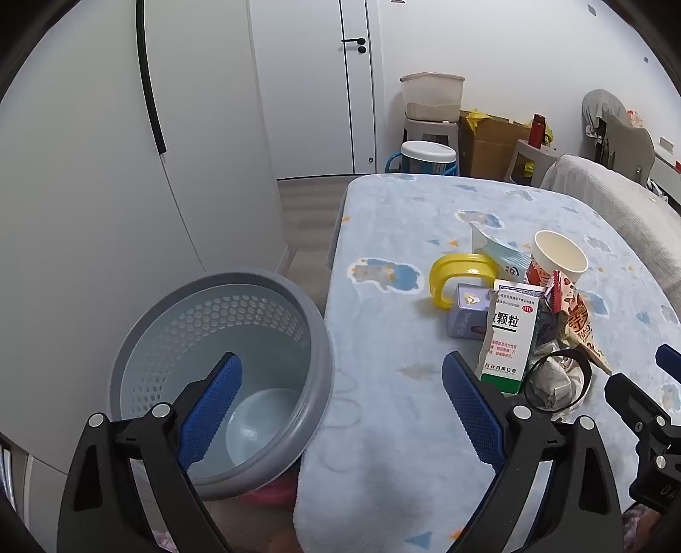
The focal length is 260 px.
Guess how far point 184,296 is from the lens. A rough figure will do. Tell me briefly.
Measured from the camera, point 184,296 is 0.30 meters away.
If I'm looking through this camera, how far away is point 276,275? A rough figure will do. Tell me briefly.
From the viewpoint of this photo, point 276,275 is 0.29 meters away.
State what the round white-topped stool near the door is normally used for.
It is normally used for sitting on.
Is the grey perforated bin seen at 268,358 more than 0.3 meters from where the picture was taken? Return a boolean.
true
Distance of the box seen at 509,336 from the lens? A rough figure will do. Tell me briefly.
The depth of the box seen at 509,336 is 0.17 meters.
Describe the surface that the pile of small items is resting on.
The items rest on a light blue patterned cloth or padded cover.
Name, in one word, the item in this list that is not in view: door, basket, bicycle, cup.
Bicycle
